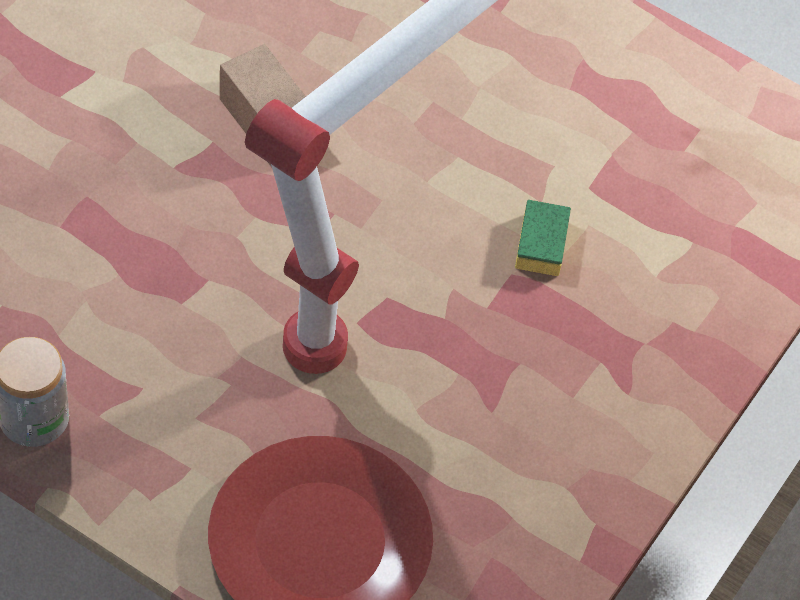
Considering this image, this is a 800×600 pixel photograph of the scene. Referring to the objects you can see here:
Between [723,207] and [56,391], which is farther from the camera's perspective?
[723,207]

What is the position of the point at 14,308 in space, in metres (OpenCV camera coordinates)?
(-0.472, 0.010, 2.960)

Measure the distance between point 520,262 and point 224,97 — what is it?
1.472ft

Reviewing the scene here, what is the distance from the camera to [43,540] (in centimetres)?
359.5

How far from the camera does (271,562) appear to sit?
2.794 metres

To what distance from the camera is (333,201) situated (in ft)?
10.109

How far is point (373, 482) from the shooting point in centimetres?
285.4

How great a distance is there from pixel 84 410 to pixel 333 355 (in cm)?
30.5

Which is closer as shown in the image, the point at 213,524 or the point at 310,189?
the point at 310,189

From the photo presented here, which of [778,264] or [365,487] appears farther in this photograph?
[778,264]

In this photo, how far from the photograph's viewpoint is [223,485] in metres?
2.828

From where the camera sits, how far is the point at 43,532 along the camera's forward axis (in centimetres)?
360.2

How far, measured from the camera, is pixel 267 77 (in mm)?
3089

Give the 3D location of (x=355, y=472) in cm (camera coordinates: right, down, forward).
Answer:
(-5.3, 20.4, 285.9)

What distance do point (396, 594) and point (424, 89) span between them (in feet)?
2.444

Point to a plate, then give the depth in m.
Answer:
[320,525], 2.825 m

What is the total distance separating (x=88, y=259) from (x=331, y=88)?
0.608 meters

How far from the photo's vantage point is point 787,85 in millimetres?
3238

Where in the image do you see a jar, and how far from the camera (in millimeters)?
(32, 392), 2755 millimeters
